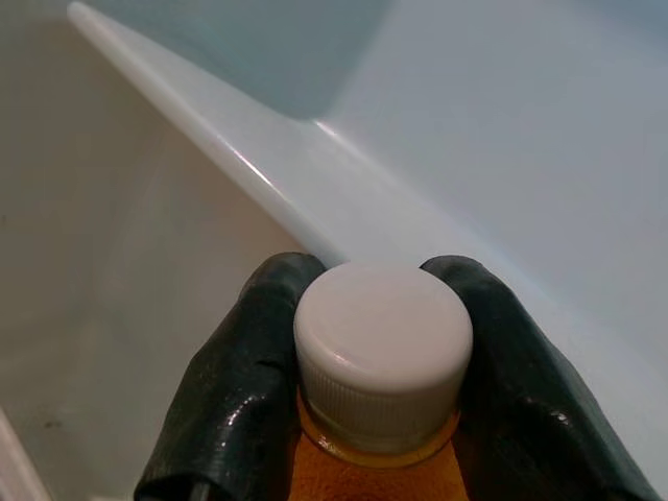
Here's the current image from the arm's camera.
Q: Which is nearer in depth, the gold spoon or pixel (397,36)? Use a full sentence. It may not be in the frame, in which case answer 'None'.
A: None
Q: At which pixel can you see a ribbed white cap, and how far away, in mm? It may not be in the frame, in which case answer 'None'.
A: (382,351), 62 millimeters
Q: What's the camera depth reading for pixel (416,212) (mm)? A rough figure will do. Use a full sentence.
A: The distance from the camera to pixel (416,212) is 148 millimeters.
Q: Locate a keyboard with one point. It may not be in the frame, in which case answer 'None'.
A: None
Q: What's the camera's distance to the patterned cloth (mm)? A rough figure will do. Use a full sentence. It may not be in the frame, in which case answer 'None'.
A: None
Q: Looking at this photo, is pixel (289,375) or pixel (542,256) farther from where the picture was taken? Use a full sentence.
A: Depth comparison of pixel (289,375) and pixel (542,256): the farther is pixel (542,256).
